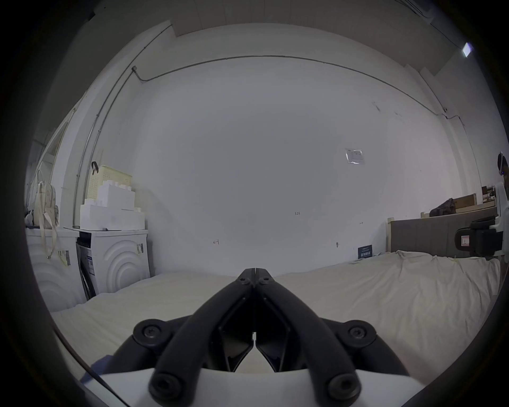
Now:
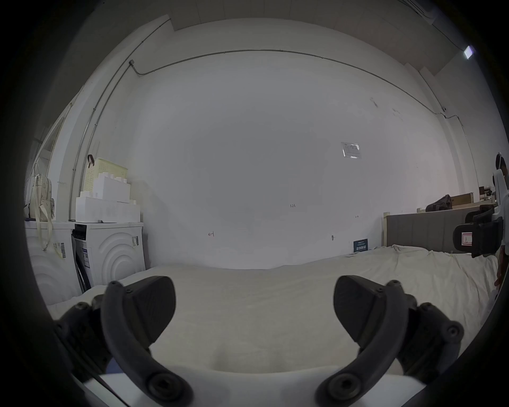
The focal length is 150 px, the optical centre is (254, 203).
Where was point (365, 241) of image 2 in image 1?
[369, 247]
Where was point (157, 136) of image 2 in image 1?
[161, 143]
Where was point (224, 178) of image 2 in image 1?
[229, 186]
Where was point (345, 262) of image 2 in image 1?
[350, 269]
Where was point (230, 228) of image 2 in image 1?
[235, 236]
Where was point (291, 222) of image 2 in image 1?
[296, 230]
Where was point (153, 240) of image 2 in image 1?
[157, 247]
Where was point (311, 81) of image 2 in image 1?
[314, 86]
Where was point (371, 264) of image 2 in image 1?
[376, 270]
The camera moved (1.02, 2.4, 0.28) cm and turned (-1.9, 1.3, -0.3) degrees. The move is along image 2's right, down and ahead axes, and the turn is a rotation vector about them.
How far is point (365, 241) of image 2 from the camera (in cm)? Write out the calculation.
Same point in image 1: (369, 247)
Lens distortion: too large to triangulate
Depth by eye ≈ 112.1 cm
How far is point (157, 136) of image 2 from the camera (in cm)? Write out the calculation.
Same point in image 1: (161, 143)
Lens distortion: too large to triangulate
Depth by eye ≈ 121.7 cm
